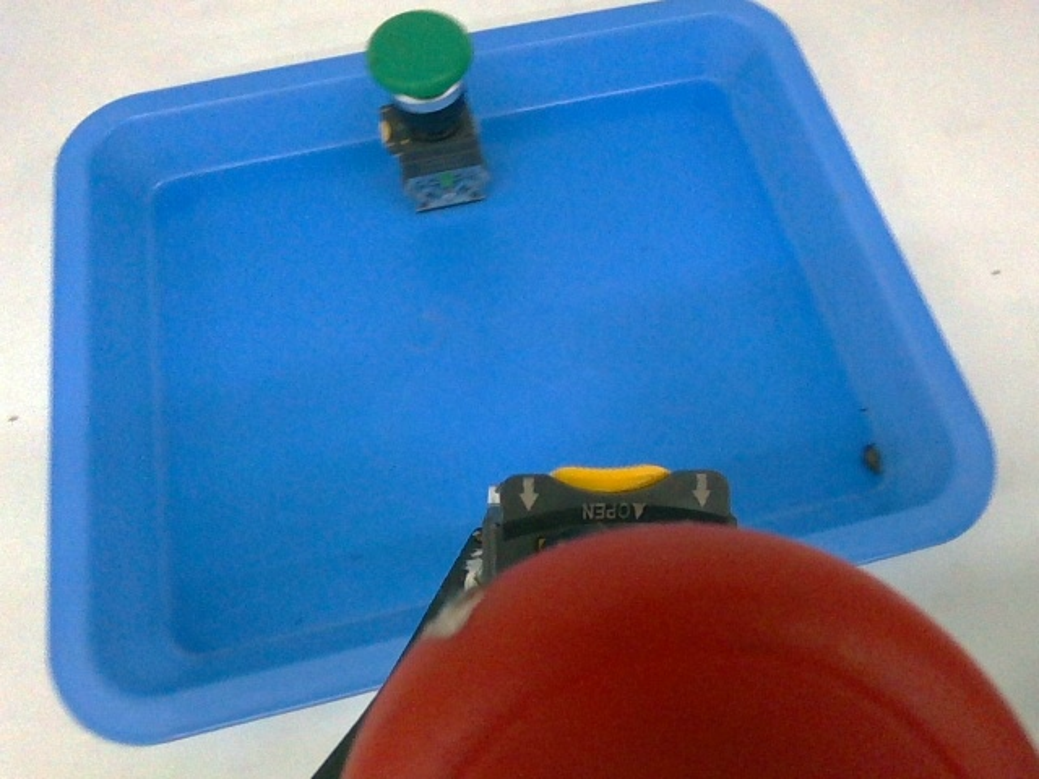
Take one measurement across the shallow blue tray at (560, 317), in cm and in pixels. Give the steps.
Physical size ≈ 32.3 cm
Opposite edges: (51, 442), (891, 236)
Size in the image = √((891 - 51)² + (442 - 236)²) = 865 px
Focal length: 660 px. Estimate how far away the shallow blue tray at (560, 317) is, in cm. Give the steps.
Distance = focal length · physical size / size in the image = 660 · 32.3 / 865 = 24.6 cm
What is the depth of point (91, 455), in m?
0.229
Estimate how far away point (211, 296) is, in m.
0.279
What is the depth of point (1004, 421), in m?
0.266
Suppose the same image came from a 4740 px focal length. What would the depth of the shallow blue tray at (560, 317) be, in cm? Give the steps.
Distance = focal length · physical size / size in the image = 4740 · 32.3 / 865 = 177.0 cm
